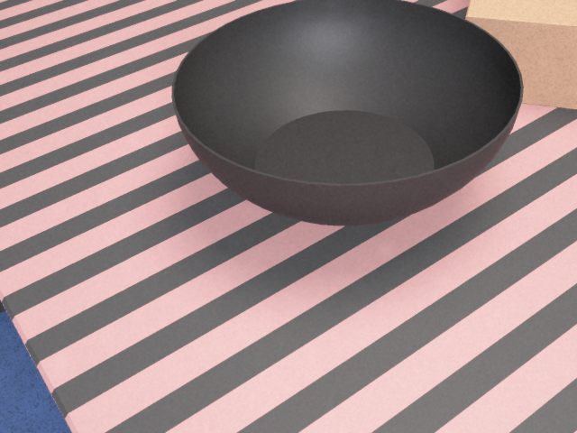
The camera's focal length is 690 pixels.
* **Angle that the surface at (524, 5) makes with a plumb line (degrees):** 90
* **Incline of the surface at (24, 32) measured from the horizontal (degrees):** 0
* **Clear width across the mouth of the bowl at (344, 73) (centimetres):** 17.3
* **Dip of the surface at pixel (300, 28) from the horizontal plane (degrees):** 71
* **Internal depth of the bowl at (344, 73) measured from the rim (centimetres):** 5.6
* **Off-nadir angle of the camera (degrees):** 47
